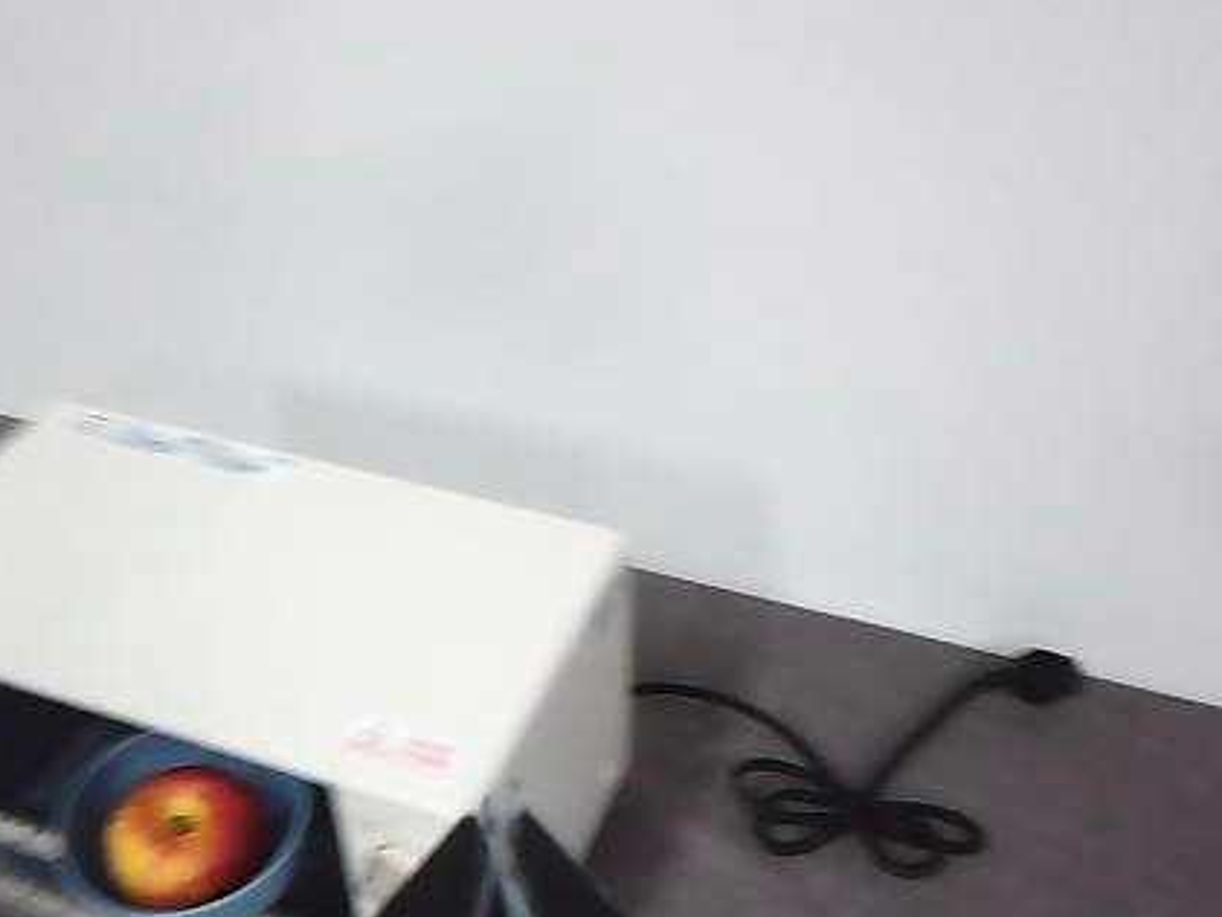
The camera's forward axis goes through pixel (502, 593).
camera frame is x right, y down, z forward. where is the apple, in cm?
=> (-14.9, 11.4, 61.3)
